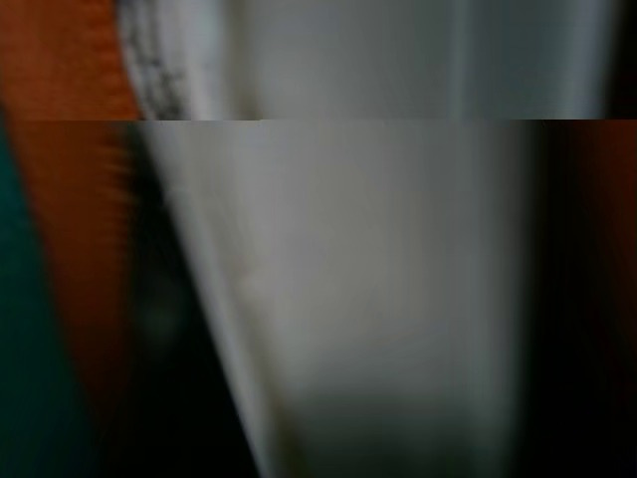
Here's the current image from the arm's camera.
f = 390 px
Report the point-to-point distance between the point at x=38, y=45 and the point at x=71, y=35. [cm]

0.6

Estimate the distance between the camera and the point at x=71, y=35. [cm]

7.2

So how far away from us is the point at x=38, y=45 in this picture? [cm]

7.1

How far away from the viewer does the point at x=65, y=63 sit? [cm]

7.2

